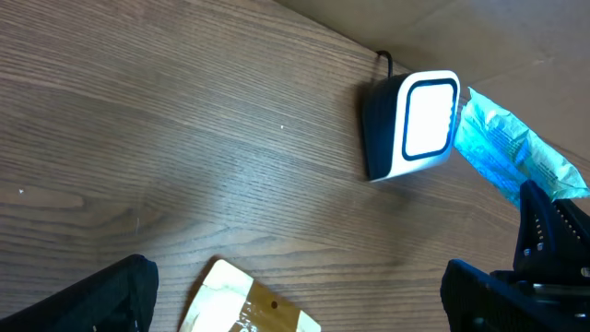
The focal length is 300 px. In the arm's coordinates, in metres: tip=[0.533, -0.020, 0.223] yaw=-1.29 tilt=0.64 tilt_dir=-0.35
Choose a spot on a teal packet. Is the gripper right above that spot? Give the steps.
Teal packet: at (499, 144)
Spot straight below the gripper: (203, 208)
Offset right in the picture ~ 0.249 m
Offset up in the picture ~ 0.066 m
Picture right, in the arm's axes = (cos(yaw), sin(yaw)) = (cos(-1.29), sin(-1.29)) = (0.277, -0.961)
Picture up, in the arm's axes = (-sin(yaw), cos(yaw)) = (0.961, 0.277)
Move = offset right * picture right + offset up * picture up = 0.249 * (0.277, -0.961) + 0.066 * (0.961, 0.277) = (0.132, -0.221) m
Target = tip + move = (0.533, -0.020) + (0.132, -0.221) = (0.665, -0.241) m
Length of the move = sqrt(0.132**2 + (-0.221)**2) = 0.257 m
Lined up (within 0.02 m)? 0.257 >= 0.02, so no
